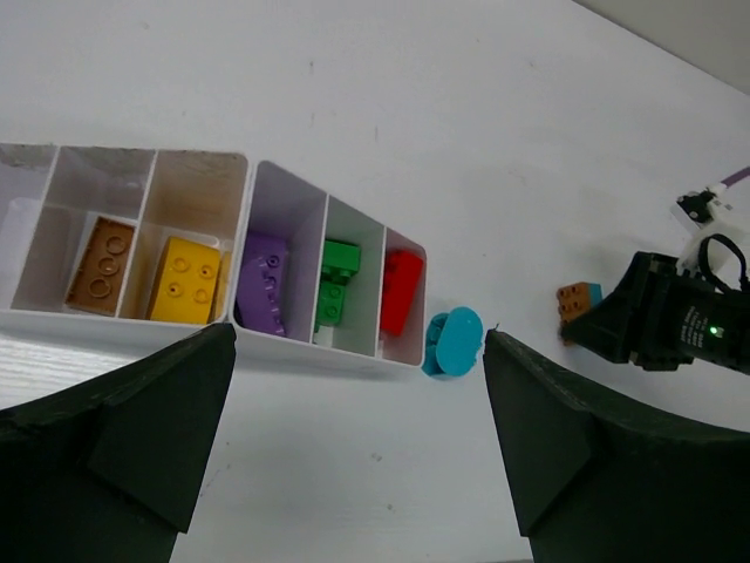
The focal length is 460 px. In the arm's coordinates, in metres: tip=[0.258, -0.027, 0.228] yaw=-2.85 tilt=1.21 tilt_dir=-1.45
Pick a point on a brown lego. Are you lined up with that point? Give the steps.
Brown lego: pixel (97, 284)
Spot straight below the gripper: (244, 384)
Gap right in the image: about -0.106 m
Gap up in the image: about 0.061 m
Image right, in the arm's axes = (cos(yaw), sin(yaw)) = (cos(-2.85), sin(-2.85)) = (-0.958, -0.287)
Image up, in the arm's axes = (-sin(yaw), cos(yaw)) = (0.287, -0.958)
Move = gap right * image right + gap up * image up = -0.106 * (-0.958, -0.287) + 0.061 * (0.287, -0.958) = (0.119, -0.028) m
Target = tip + move = (0.258, -0.027) + (0.119, -0.028) = (0.377, -0.055) m
Distance to move = sqrt(0.119^2 + (-0.028)^2) = 0.122 m
Lined up (within 0.02 m)? 0.122 >= 0.02, so no
